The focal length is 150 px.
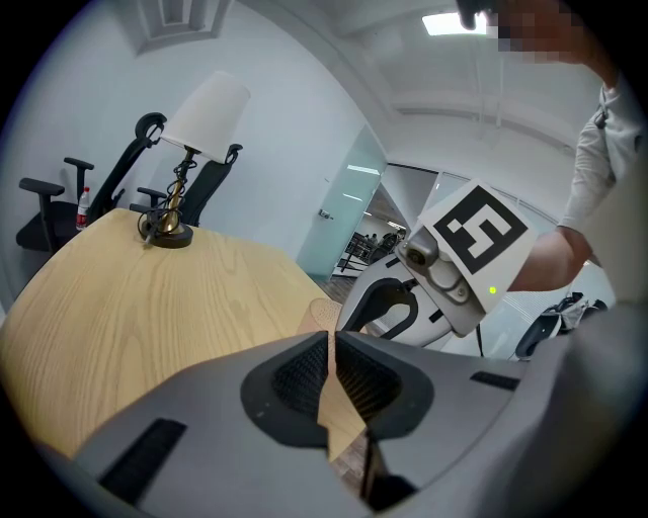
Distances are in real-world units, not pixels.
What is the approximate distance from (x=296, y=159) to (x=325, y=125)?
55.2 centimetres

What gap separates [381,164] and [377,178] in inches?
9.91

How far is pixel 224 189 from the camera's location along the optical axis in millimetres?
1142

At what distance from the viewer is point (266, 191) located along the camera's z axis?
4.609 ft

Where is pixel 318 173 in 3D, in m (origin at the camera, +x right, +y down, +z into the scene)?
(-0.093, -0.993, 1.669)

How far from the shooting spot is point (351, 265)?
3696 millimetres

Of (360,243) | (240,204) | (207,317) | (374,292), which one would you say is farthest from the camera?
(360,243)

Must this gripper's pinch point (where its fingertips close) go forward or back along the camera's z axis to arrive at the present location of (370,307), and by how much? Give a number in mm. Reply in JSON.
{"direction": "forward", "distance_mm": 44}

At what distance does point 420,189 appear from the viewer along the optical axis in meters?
2.378

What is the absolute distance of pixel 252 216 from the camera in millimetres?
1425

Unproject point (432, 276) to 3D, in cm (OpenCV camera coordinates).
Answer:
(8.6, 1.6, 10.9)

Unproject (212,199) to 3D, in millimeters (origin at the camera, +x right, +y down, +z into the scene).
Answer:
(-999, -506, 1110)

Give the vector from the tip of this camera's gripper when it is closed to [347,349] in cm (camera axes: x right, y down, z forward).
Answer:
(0.6, 0.6, -2.1)

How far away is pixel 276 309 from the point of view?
0.281m

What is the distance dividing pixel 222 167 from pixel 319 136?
1.169 m

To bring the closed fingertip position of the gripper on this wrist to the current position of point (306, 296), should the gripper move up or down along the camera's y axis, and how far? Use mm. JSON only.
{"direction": "down", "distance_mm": 48}

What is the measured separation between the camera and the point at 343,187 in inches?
79.21

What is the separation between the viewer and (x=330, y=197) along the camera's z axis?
6.398 feet

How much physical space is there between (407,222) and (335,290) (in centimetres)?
229.2

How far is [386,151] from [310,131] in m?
1.556

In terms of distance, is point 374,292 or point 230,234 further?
point 230,234

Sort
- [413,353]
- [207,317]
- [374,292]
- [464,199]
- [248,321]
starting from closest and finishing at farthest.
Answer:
[413,353]
[464,199]
[374,292]
[207,317]
[248,321]

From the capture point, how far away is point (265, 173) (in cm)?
131.1

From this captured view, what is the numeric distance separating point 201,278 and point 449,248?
35.5 centimetres

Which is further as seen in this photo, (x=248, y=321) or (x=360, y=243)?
(x=360, y=243)

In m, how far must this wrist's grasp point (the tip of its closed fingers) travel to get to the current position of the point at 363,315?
0.052

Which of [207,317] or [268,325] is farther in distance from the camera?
[268,325]
